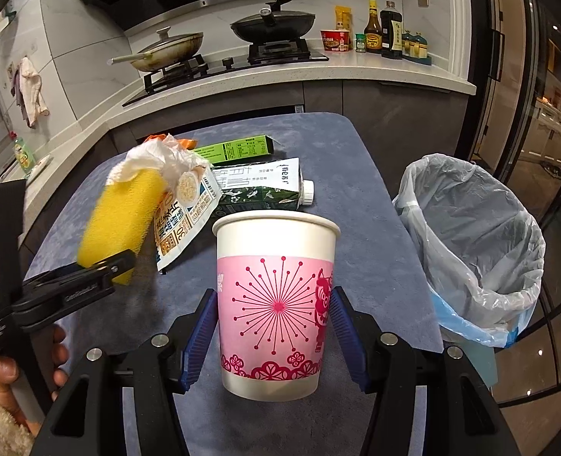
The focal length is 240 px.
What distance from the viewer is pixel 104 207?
20.4cm

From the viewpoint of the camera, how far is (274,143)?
1.246 feet

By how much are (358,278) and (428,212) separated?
10.39 inches

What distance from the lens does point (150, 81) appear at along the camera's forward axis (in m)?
0.72

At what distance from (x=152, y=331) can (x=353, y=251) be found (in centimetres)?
21.1

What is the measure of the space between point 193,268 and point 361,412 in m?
0.21

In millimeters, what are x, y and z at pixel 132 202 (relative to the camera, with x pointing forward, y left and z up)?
(206, 150, 27)

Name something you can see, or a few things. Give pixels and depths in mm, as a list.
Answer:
- bin [476,253]: 338 mm
- blue-grey table [381,191]: 274 mm
- printed snack bag [184,215]: 238 mm
- dark green carton [261,191]: 233 mm
- flat green box [234,150]: 319 mm

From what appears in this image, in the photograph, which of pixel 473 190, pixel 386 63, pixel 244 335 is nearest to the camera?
pixel 244 335

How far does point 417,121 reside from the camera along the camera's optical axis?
668 mm

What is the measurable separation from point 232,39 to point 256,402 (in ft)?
4.29

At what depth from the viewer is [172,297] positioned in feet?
0.70

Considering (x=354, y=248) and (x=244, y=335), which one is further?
(x=354, y=248)

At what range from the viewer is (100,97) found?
0.68 meters

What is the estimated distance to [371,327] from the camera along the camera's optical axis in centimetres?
8.4

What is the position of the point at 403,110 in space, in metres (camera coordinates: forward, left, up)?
(0.646, -0.411, 0.392)

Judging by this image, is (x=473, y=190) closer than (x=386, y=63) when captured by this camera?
Yes

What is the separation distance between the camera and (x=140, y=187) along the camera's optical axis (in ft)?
0.70
